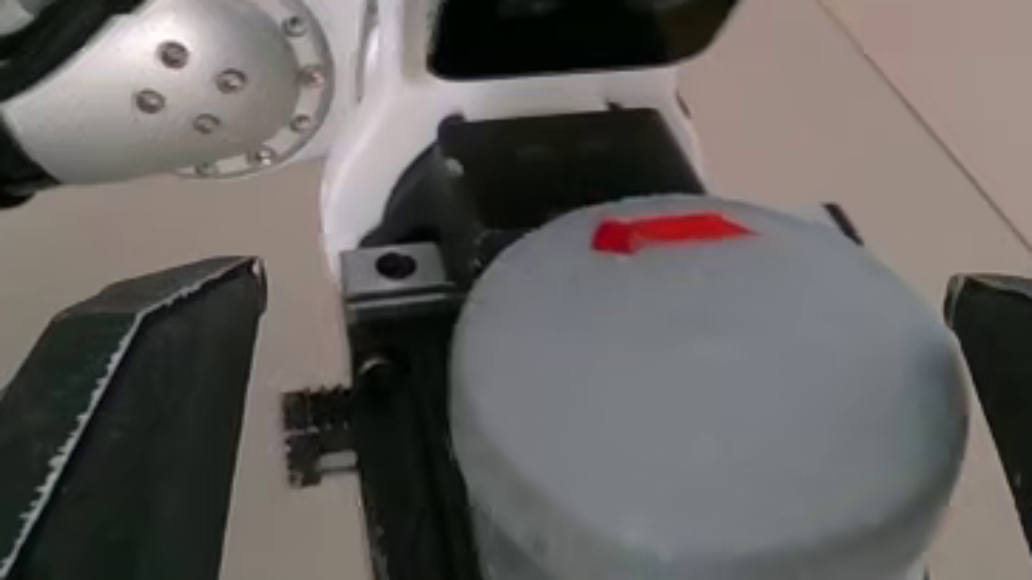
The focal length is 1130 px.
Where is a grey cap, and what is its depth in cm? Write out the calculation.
Pixel: (715, 422)
Endpoints: (453, 406), (965, 406)
Size in pixels = 965 - 453 = 512 px
Real size ≈ 4.3 cm
Depth = focal length * real size / size in pixels = 1130 * 4.3 / 512 = 9.5 cm
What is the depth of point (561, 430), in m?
0.09
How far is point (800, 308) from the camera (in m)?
0.10
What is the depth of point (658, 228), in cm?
11.5
